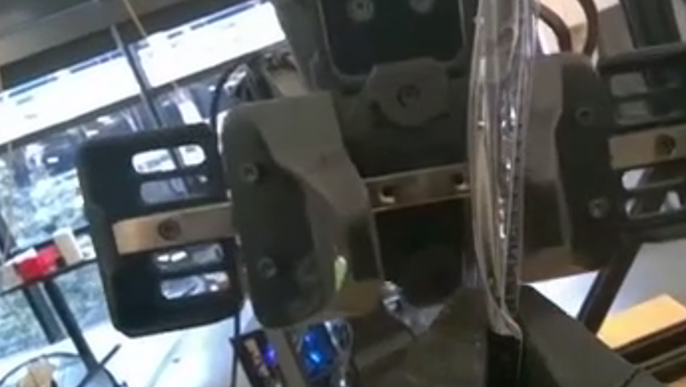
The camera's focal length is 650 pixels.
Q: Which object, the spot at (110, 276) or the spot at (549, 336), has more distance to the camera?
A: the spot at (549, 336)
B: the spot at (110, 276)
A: B: the spot at (110, 276)
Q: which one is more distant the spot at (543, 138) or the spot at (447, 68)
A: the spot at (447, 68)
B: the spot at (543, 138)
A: A: the spot at (447, 68)
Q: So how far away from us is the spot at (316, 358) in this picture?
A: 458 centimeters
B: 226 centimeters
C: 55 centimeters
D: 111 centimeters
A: B: 226 centimeters
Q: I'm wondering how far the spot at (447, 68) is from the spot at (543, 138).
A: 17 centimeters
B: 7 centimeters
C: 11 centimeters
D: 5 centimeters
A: D: 5 centimeters
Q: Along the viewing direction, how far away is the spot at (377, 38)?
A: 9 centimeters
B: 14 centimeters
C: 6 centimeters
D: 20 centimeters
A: D: 20 centimeters
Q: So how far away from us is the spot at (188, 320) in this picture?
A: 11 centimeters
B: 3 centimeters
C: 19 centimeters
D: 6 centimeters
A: C: 19 centimeters
